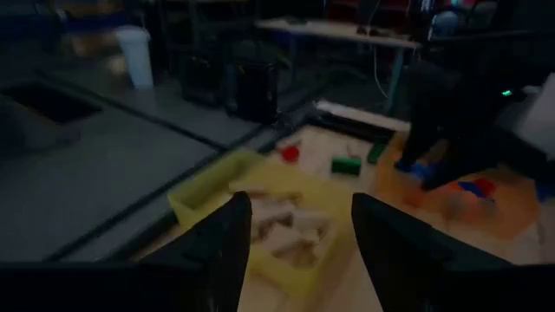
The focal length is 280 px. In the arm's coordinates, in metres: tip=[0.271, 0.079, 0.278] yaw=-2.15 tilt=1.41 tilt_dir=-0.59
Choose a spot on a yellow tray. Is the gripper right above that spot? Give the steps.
Yellow tray: at (204, 192)
Spot straight below the gripper: below the picture
Offset right in the picture ≈ -0.132 m
Offset up in the picture ≈ 0.328 m
Picture right, in the arm's axes = (cos(yaw), sin(yaw)) = (cos(-2.15), sin(-2.15)) = (-0.547, -0.837)
Picture up, in the arm's axes = (-sin(yaw), cos(yaw)) = (0.837, -0.547)
Move = offset right × picture right + offset up × picture up = -0.132 × (-0.547, -0.837) + 0.328 × (0.837, -0.547) = (0.347, -0.069) m
Goal = tip + move = (0.271, 0.079) + (0.347, -0.069) = (0.618, 0.010) m
Distance to move = √(0.347² + (-0.069)²) = 0.354 m
Lined up (within 0.02 m)? 0.354 ≥ 0.02, so no
